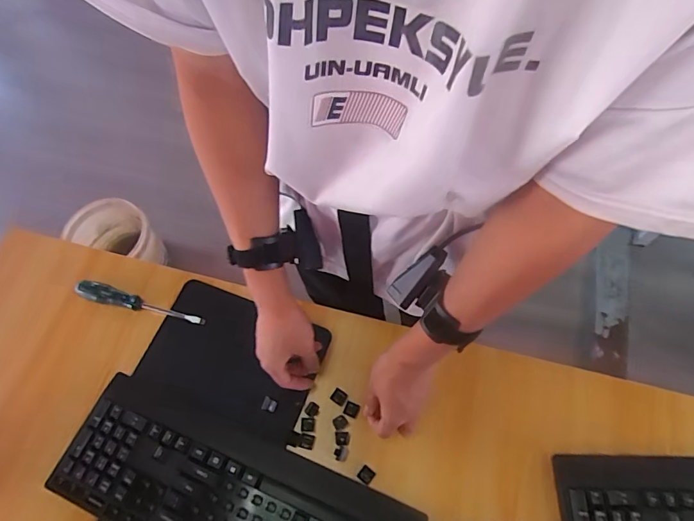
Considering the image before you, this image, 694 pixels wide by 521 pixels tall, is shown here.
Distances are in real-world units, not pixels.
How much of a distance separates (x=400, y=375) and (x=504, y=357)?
18.2cm

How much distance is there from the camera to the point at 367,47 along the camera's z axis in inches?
10.91

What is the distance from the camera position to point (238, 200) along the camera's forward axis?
1.482ft

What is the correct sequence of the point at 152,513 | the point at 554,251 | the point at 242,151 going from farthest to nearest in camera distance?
the point at 152,513 → the point at 242,151 → the point at 554,251

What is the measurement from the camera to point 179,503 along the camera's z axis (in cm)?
53.0

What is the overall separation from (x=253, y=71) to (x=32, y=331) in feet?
1.82

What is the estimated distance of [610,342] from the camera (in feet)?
4.09

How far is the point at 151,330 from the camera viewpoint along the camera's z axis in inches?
25.20

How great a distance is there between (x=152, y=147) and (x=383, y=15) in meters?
1.99

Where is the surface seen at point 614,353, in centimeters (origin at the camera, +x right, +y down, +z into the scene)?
(72.7, 25.4, 122.9)

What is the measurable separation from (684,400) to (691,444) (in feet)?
0.17

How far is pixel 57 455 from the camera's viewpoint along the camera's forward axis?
561mm

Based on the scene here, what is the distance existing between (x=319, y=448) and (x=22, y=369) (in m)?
0.43

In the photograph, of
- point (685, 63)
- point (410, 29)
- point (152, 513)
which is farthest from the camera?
point (152, 513)

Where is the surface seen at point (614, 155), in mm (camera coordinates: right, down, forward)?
(163, -64, 275)

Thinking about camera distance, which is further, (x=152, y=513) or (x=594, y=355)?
(x=594, y=355)

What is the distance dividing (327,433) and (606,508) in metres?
0.32

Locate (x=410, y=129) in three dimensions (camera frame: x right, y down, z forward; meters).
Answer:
(0.041, -0.085, 0.296)

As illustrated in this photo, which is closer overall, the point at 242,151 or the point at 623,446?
the point at 242,151

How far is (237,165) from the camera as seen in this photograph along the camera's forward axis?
439 mm

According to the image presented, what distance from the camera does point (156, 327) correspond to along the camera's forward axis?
2.115ft

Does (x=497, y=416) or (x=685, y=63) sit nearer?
(x=685, y=63)

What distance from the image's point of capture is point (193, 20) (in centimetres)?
32.7
